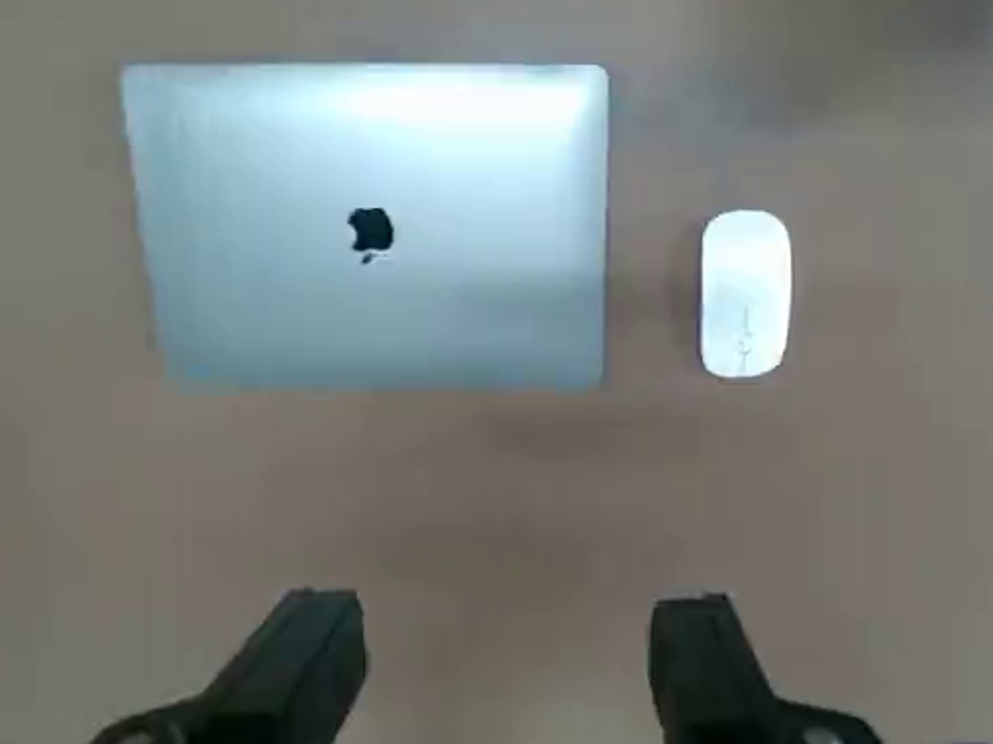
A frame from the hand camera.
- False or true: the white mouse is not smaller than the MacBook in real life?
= false
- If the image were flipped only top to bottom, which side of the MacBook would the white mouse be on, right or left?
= right
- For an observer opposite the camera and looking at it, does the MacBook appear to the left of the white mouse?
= no
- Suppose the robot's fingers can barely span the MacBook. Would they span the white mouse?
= yes
